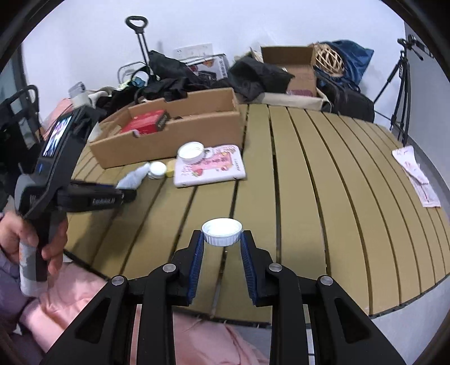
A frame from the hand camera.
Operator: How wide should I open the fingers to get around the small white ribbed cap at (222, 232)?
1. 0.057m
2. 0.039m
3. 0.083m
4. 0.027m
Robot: 4
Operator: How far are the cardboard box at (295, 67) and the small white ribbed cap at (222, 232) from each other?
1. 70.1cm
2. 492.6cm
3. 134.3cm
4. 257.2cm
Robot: 1
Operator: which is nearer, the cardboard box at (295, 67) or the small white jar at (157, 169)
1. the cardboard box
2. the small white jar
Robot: 2
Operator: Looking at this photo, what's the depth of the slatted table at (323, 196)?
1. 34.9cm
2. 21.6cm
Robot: 2
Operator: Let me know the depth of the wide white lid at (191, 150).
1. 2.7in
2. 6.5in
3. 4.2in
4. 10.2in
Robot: 4
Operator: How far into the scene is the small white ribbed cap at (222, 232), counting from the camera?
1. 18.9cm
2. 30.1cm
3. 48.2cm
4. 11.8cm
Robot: 4
